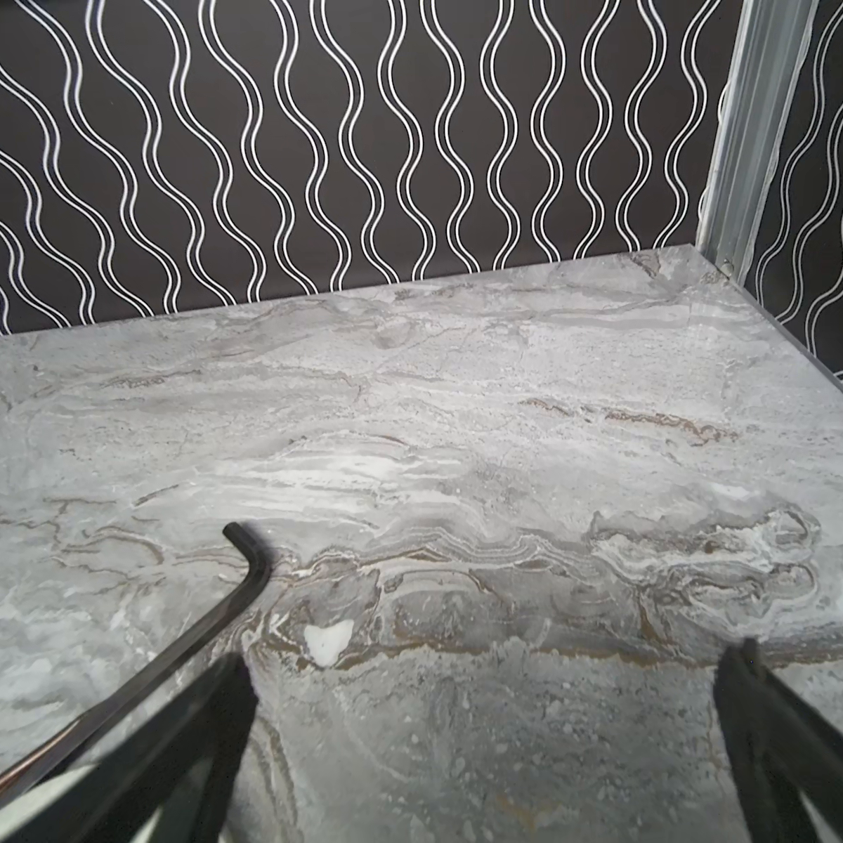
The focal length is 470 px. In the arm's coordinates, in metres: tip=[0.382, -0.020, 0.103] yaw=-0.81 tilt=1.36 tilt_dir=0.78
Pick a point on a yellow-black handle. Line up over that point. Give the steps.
Yellow-black handle: pixel (249, 554)
Where the gripper would land: (502, 815)
Error right in the image ~ -0.120 m
Error up in the image ~ 0.097 m
Image right, in the arm's axes = (cos(yaw), sin(yaw)) = (cos(-0.81), sin(-0.81)) = (0.689, -0.724)
Image up, in the arm's axes = (-sin(yaw), cos(yaw)) = (0.724, 0.689)
Move = error right * image right + error up * image up = -0.120 * (0.689, -0.724) + 0.097 * (0.724, 0.689) = (-0.012, 0.154) m
New position = tip + move = (0.382, -0.020) + (-0.012, 0.154) = (0.370, 0.134) m
Distance to move = sqrt((-0.012)**2 + 0.154**2) = 0.154 m
Lined up before moving (within 0.02 m)? 0.154 >= 0.02, so no
